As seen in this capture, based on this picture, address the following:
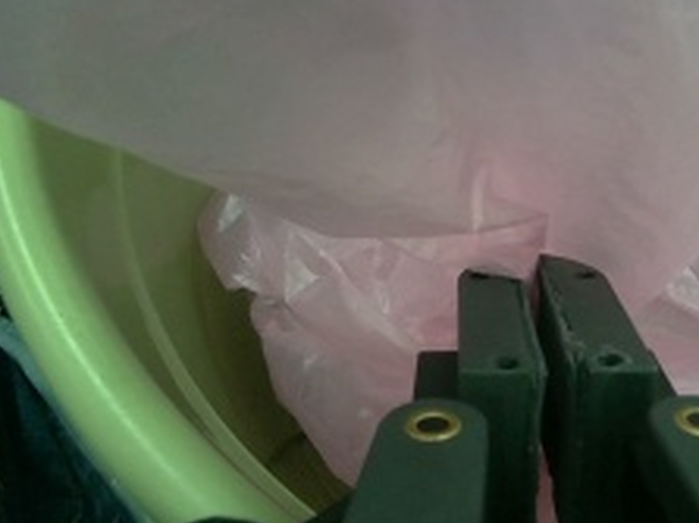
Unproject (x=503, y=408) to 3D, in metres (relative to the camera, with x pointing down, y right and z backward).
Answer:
(0.017, 0.018, -0.077)

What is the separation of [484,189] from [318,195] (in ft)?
0.094

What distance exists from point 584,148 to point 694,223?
35mm

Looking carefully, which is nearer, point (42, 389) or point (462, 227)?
point (462, 227)

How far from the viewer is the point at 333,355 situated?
13.2 cm

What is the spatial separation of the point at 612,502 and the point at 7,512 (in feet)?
0.832

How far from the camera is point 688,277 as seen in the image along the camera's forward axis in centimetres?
14.5

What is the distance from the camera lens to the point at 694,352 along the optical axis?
0.475 feet

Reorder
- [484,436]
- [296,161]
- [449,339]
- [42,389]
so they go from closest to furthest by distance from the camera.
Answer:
[484,436]
[296,161]
[449,339]
[42,389]

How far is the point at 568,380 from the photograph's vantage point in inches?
3.07

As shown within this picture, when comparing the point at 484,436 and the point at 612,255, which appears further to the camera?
the point at 612,255

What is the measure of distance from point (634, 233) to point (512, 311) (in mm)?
46

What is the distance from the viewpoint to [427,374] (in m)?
0.088

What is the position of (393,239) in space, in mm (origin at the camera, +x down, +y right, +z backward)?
(-4, 8, -127)

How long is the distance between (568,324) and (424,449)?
3.0cm

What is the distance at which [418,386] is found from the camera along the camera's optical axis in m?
0.086

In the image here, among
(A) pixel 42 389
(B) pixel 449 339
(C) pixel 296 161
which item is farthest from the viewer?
(A) pixel 42 389

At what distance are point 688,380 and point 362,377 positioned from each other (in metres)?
0.073

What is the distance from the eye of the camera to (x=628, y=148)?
110 mm

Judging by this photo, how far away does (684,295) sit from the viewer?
0.144 meters

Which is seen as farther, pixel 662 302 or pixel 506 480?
pixel 662 302

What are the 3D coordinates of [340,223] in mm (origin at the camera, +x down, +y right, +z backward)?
(-6, -1, -117)

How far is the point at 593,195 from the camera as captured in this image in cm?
11.7
